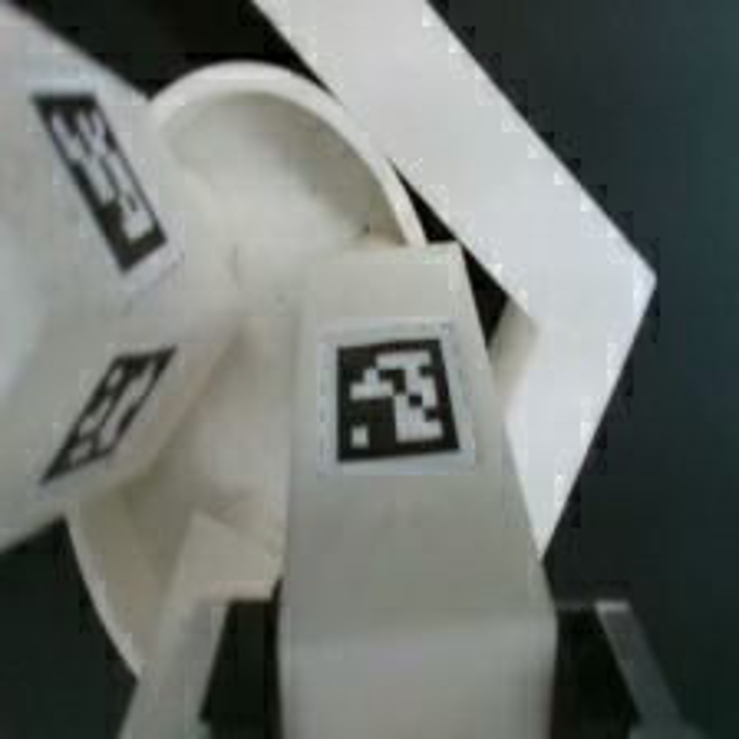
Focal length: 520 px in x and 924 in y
From the viewpoint of this photo, the spot at pixel (x=381, y=219) is 13.7cm away.
The camera sees the round rimmed seat disc near (x=272, y=249) at a depth of 14.5cm.
A string stretched from the round rimmed seat disc near (x=272, y=249) to the spot at pixel (x=578, y=569) would measure 11.0cm.
The photo places the spot at pixel (x=176, y=390) at a depth of 12.4cm.
Of the two, the spot at pixel (x=539, y=638) and the spot at pixel (x=400, y=94), the one nearest the camera is the spot at pixel (x=539, y=638).
